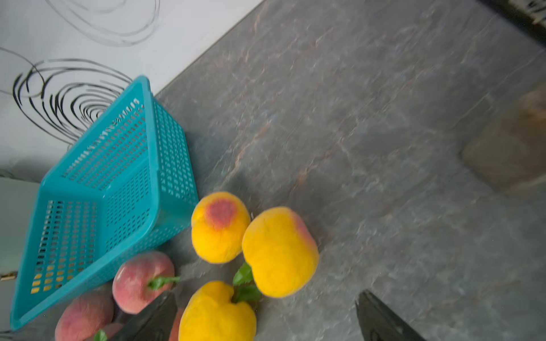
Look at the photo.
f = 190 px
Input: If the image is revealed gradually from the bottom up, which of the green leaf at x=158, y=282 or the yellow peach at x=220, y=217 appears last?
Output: the yellow peach
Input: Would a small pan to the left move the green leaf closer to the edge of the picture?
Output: no
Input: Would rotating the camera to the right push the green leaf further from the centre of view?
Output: yes
